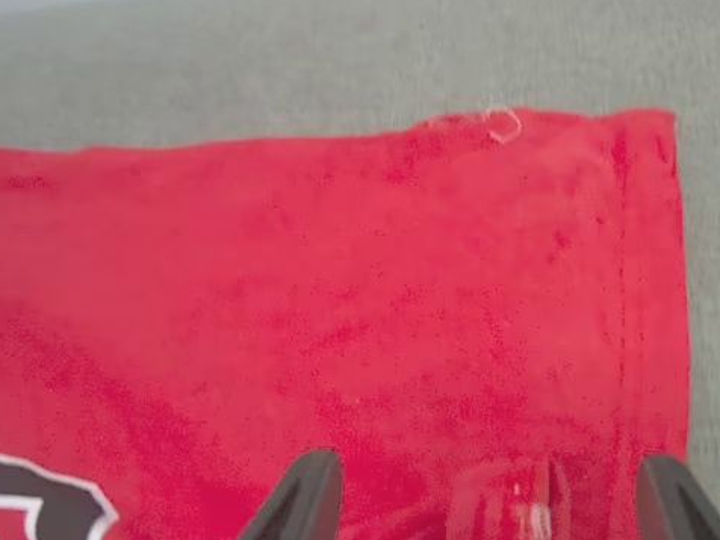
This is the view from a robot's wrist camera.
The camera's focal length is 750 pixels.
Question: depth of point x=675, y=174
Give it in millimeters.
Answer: 229 mm.

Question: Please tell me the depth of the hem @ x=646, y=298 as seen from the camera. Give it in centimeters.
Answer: About 20.4 cm from the camera.

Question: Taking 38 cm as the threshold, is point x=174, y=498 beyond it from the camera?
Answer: No

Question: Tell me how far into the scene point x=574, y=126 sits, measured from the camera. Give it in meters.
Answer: Around 0.246 m.

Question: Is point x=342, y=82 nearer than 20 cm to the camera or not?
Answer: No

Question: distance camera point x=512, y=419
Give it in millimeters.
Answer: Somewhere near 191 mm.

